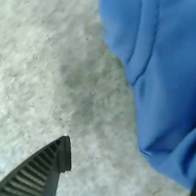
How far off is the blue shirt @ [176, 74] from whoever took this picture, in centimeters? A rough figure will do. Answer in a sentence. The z-distance from the camera to the blue shirt @ [176, 74] is 10 cm.
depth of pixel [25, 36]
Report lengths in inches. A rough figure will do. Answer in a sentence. Pixel [25, 36] appears at a camera distance of 5 in.
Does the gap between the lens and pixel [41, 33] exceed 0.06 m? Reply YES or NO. YES
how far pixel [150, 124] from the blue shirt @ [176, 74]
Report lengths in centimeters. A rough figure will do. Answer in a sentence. Taking depth into account, pixel [150, 124] and the blue shirt @ [176, 74] are 3 cm apart.
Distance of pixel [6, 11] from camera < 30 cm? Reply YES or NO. YES
